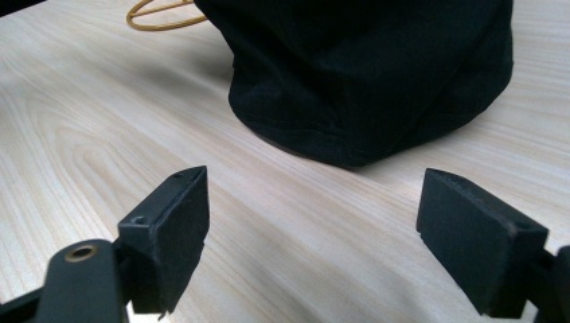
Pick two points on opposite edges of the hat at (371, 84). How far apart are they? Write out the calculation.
True size ≈ 15.5 cm
Edges: (231, 84), (507, 84)
Size in pixels = 507 − 231 = 276 px
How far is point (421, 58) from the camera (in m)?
0.12
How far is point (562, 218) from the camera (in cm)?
12.5
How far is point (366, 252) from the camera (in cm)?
12.7
